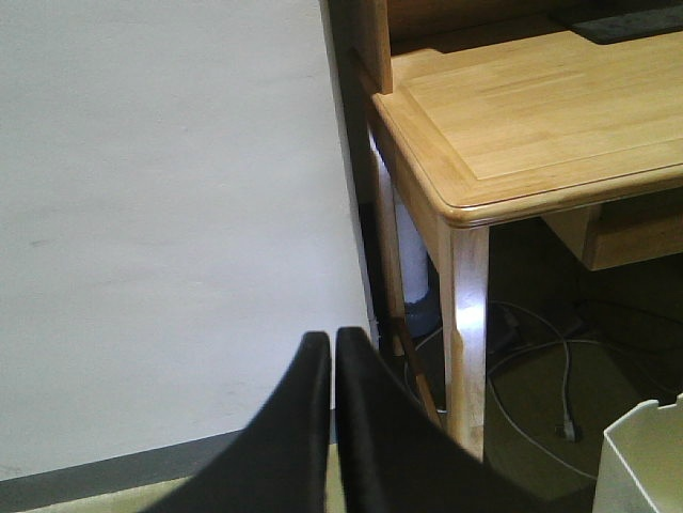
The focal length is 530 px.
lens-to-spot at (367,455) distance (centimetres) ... 7
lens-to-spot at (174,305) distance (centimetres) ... 86
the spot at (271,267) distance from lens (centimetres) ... 85
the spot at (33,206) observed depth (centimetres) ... 73
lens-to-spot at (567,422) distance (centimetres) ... 113
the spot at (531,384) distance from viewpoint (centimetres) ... 122
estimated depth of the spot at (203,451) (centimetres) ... 105
